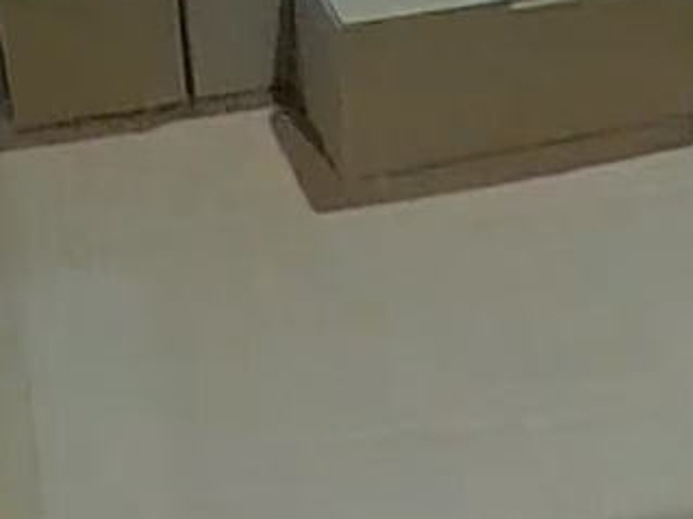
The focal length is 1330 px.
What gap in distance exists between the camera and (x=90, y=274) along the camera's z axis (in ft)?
2.102

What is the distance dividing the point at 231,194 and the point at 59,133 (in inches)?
4.40

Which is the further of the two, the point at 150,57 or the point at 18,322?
the point at 150,57

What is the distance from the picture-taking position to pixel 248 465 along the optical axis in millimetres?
549

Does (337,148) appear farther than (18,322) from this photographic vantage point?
Yes

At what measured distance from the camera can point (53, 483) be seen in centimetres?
54.4

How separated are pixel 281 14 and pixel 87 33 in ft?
0.334

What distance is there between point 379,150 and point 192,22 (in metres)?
0.123

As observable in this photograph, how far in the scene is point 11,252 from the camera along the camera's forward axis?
0.656 metres

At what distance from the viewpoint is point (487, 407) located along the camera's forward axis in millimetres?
573

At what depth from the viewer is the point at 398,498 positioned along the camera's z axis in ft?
1.780

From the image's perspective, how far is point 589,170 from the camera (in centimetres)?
71.7

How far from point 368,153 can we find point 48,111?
176 mm

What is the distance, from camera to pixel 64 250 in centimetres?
65.7

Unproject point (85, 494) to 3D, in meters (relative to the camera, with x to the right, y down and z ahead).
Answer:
(-0.104, 0.094, 0.540)

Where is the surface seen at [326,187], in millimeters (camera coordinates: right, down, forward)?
(-10, -38, 713)

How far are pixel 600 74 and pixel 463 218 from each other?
0.359 feet

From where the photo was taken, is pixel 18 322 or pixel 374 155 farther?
pixel 374 155

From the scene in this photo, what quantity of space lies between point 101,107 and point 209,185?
3.25 inches

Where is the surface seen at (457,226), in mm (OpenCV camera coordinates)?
(56, -16, 665)

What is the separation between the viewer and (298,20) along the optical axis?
69.4 centimetres
